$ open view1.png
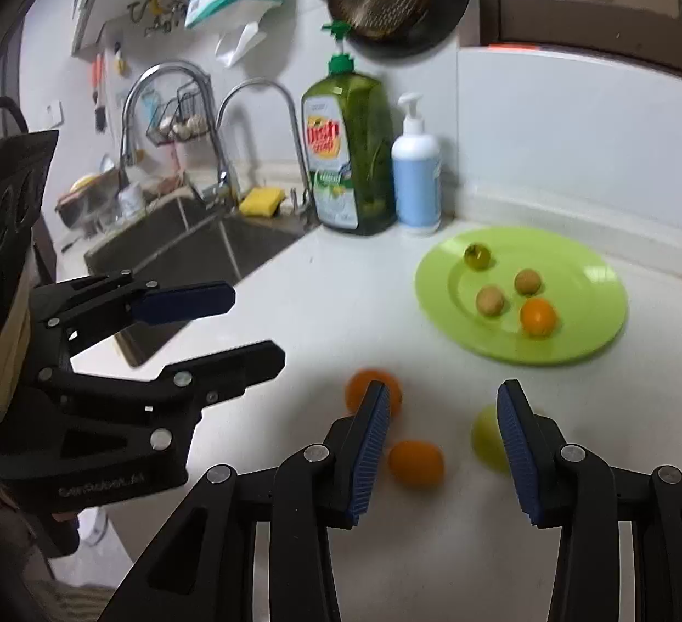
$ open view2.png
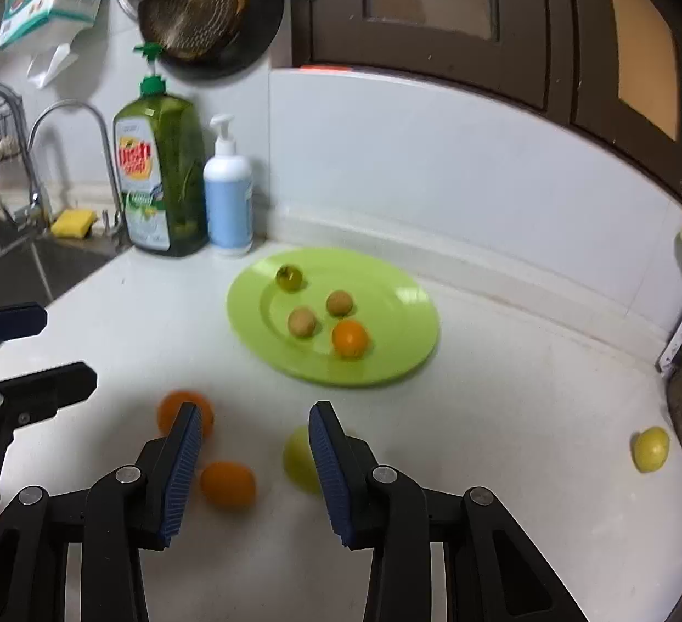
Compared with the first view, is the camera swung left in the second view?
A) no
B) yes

A

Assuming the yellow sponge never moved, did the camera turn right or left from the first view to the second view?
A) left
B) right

B

